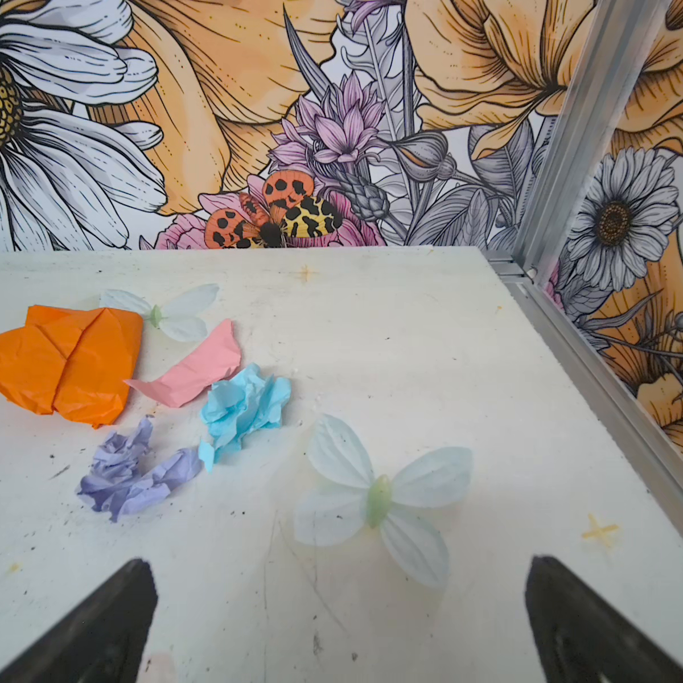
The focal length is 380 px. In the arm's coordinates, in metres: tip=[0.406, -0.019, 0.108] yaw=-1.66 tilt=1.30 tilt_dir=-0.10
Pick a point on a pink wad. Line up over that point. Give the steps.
Pink wad: pixel (212, 361)
Where the gripper would land: (330, 676)
Gap right in the image ≈ -0.090 m
Gap up in the image ≈ 0.180 m
Image right, in the arm's axes = (cos(yaw), sin(yaw)) = (cos(-1.66), sin(-1.66)) = (-0.089, -0.996)
Image up, in the arm's axes = (-sin(yaw), cos(yaw)) = (0.996, -0.089)
Move = gap right × image right + gap up × image up = -0.090 × (-0.089, -0.996) + 0.180 × (0.996, -0.089) = (0.187, 0.074) m
Target = tip + move = (0.406, -0.019) + (0.187, 0.074) = (0.593, 0.055) m
Distance to move = √(0.187² + 0.074²) = 0.201 m
Already lined up (within 0.02 m)? 0.201 ≥ 0.02, so no
